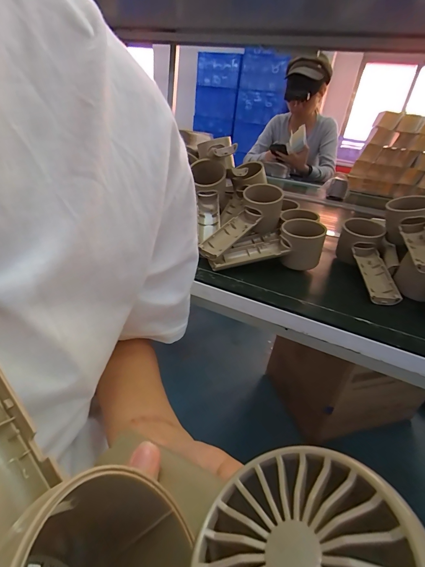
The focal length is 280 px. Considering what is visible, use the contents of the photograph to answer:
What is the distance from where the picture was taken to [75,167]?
0.14 meters

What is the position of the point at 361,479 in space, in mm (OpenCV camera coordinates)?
(37, 48, 69)

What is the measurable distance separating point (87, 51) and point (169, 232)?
0.367 feet

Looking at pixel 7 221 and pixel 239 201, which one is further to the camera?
pixel 239 201

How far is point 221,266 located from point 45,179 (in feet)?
0.77

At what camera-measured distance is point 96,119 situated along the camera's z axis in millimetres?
136

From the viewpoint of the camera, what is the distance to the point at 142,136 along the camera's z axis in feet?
0.53

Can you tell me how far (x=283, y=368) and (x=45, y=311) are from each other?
1007mm

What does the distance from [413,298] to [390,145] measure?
108.6cm

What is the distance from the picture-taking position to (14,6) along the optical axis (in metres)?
0.12

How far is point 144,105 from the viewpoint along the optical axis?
0.538 ft

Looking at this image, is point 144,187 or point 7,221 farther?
point 144,187

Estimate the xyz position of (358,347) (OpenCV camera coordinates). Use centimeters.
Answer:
(14.5, 6.4, 28.0)

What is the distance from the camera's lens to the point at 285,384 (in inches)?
40.21

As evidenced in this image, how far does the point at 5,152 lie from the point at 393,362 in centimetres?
33.4

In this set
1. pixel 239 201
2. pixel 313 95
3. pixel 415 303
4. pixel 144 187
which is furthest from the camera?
pixel 313 95

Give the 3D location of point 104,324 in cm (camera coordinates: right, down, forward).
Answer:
(-7.4, 2.8, 19.2)

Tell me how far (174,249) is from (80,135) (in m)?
0.11

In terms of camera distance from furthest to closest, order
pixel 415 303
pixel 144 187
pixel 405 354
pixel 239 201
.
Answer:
pixel 239 201
pixel 415 303
pixel 405 354
pixel 144 187

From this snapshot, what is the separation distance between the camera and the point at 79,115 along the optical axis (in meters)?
0.14

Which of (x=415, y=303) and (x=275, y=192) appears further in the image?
(x=275, y=192)

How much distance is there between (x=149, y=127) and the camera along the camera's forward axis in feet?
0.54

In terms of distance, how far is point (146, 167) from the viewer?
165mm
